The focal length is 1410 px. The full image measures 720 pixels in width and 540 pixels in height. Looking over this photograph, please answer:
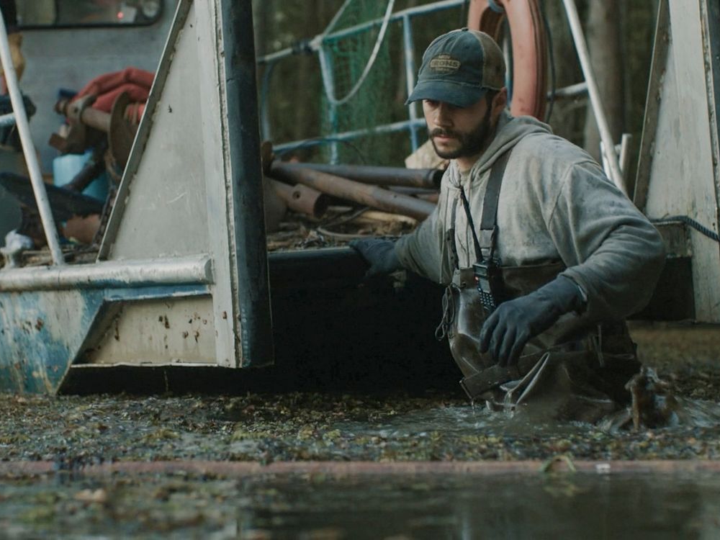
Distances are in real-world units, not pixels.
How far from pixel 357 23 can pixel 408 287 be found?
361cm

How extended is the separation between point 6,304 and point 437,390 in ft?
6.53

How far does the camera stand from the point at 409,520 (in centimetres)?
312

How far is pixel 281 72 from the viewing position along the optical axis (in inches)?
867

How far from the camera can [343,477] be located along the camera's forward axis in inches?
149

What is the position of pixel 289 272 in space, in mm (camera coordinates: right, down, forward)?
(-276, 10, 5548)

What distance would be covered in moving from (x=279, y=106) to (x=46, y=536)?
1913 cm

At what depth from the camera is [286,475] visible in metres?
3.86

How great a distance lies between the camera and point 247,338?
15.4ft

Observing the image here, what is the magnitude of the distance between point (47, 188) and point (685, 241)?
3102mm

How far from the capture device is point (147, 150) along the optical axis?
17.4ft

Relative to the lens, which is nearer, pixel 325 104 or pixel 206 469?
pixel 206 469

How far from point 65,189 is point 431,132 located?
2699mm

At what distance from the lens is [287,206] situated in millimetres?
6663

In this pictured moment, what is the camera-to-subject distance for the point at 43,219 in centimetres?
579

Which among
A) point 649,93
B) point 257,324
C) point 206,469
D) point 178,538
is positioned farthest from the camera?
point 649,93

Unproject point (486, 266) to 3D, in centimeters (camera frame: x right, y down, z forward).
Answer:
(42, -1, 473)

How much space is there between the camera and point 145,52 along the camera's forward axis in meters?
8.68

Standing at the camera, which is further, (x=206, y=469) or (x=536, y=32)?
(x=536, y=32)

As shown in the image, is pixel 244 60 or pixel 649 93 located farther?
pixel 649 93

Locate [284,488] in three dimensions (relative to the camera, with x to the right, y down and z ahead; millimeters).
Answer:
(-194, 563, 3630)

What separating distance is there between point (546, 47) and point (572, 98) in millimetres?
512

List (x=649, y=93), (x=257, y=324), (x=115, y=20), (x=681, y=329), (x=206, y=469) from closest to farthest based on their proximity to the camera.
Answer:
(x=206, y=469) → (x=257, y=324) → (x=649, y=93) → (x=115, y=20) → (x=681, y=329)
